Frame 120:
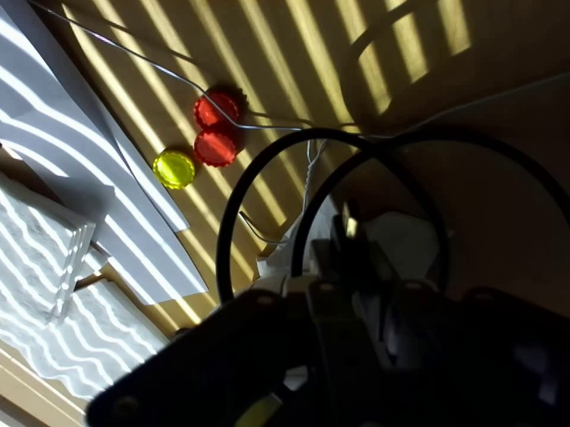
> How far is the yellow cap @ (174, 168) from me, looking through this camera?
About 32.8 cm.
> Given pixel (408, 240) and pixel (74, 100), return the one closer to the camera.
Pixel (74, 100) is closest.
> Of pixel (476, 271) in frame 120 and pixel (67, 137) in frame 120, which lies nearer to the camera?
The closer one is pixel (67, 137) in frame 120.
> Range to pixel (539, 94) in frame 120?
Somewhere near 29.4 cm.
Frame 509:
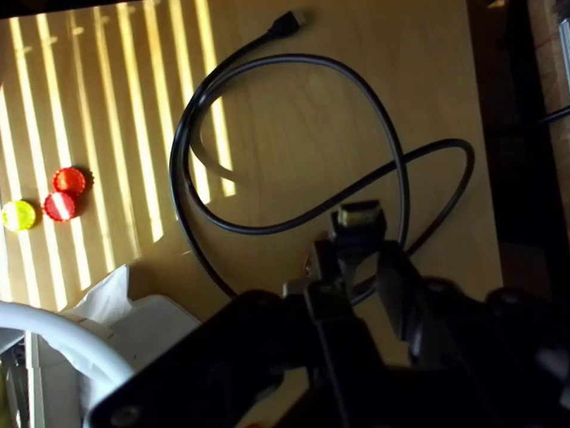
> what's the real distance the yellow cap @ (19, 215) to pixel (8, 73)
About 14.5 cm apart.
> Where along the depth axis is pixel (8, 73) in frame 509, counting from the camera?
Depth: 43.9 cm.
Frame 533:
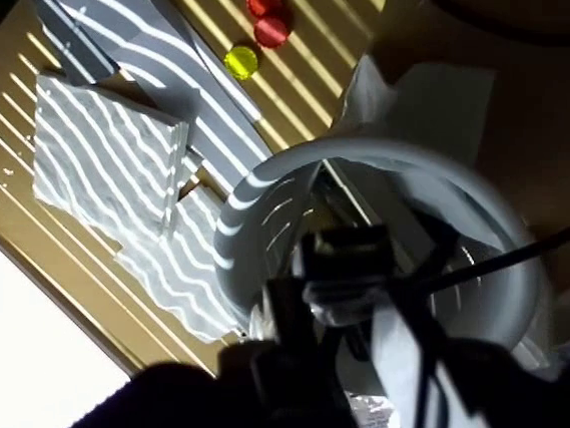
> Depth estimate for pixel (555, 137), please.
The depth is 68.7 cm.
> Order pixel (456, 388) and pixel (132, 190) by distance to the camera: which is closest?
That would be pixel (456, 388).
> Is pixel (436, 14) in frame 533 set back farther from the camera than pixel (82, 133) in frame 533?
No
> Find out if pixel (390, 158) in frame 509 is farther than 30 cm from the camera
Yes
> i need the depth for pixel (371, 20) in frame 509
The depth is 46.5 cm.
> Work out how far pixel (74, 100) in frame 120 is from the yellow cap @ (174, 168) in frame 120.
Looks like 8.1 cm.
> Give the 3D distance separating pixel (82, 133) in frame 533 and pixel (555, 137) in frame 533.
It comes to 46.9 cm.
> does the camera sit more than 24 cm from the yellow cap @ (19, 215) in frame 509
Yes
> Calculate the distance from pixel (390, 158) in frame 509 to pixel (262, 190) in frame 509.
It comes to 14.2 cm.
